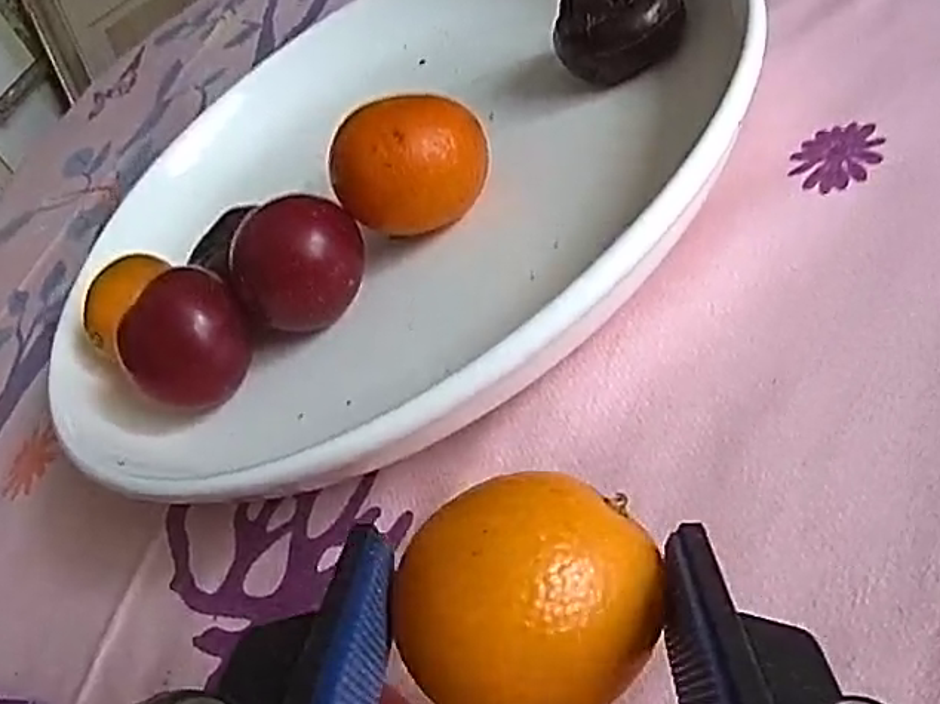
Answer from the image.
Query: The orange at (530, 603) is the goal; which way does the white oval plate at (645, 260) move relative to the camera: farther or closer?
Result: Closer
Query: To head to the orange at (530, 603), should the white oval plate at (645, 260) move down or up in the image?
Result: Down
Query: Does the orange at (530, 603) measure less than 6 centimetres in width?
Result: Yes
